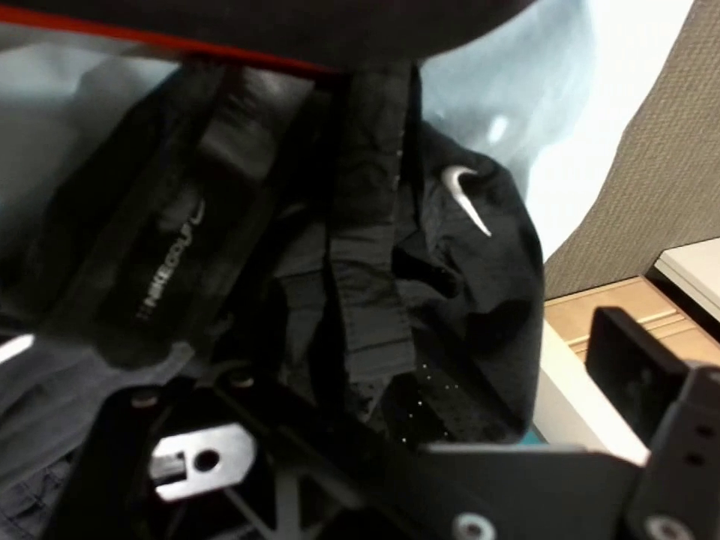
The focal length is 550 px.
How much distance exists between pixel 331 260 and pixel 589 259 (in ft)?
5.946

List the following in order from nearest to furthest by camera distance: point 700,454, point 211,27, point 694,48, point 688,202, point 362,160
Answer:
1. point 700,454
2. point 211,27
3. point 362,160
4. point 694,48
5. point 688,202

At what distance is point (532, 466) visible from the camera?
0.093 metres

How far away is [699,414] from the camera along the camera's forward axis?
0.099 metres

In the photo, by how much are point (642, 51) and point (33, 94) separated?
0.187 meters

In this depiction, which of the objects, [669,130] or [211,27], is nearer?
[211,27]

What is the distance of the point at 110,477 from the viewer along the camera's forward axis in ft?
0.279

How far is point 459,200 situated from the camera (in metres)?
0.175

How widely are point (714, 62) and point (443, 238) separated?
1591 millimetres

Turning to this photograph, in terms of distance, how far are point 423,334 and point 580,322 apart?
1782 millimetres

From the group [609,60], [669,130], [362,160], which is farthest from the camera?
[669,130]

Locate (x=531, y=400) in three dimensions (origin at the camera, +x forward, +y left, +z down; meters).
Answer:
(0.180, -0.055, 0.042)

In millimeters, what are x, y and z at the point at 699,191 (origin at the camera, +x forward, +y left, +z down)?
(1790, -1071, -248)

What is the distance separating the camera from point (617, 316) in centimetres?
14.9

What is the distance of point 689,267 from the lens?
76.20 inches

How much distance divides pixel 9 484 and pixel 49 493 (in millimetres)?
36

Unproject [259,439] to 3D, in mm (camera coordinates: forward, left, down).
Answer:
(97, 18, 30)

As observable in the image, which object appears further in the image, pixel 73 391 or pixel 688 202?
pixel 688 202

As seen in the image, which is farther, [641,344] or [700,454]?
[641,344]

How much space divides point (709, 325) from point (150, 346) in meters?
2.150

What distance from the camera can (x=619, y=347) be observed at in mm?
145

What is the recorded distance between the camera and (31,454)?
0.151 m

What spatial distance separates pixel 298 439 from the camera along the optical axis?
0.089 m
